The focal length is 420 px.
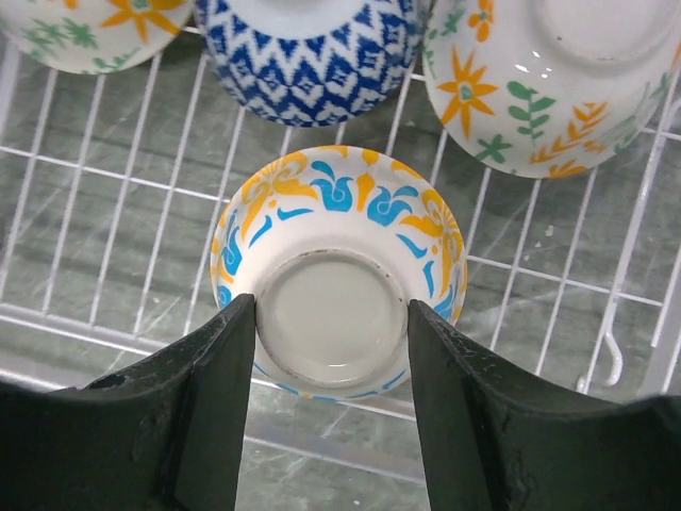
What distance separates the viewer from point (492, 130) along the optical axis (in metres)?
0.18

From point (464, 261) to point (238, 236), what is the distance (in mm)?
92

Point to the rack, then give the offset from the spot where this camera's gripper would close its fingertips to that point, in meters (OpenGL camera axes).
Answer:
(106,171), offset (-0.150, 0.074, -0.115)

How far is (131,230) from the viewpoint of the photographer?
0.27 m

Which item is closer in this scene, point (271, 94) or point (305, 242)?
point (305, 242)

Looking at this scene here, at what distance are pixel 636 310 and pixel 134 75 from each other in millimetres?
347

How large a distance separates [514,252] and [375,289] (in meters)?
0.15

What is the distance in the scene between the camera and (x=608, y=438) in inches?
1.67

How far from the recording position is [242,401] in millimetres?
119

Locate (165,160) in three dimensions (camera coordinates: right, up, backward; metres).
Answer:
(-0.110, 0.062, -0.262)

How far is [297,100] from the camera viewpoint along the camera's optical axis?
0.615 ft

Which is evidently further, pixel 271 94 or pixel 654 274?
pixel 654 274

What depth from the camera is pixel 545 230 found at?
0.25 m

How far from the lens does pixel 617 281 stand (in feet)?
0.83

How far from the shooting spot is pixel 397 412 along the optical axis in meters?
0.26

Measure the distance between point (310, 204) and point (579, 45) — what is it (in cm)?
11.5

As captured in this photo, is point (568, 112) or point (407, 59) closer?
point (568, 112)

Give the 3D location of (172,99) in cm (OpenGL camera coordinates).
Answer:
(-10.5, 10.0, -26.1)
